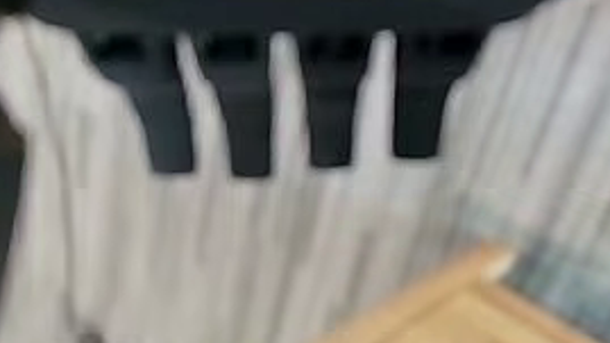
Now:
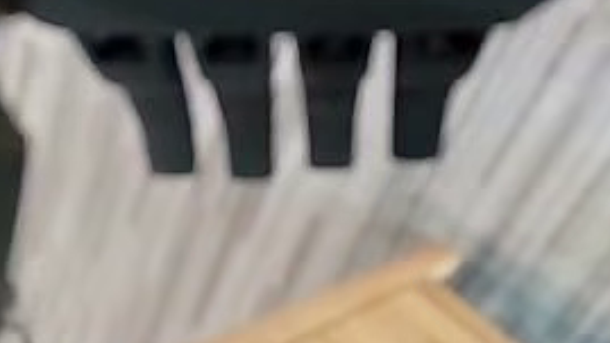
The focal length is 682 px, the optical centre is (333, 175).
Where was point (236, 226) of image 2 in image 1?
[295, 250]
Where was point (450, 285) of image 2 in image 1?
[506, 282]
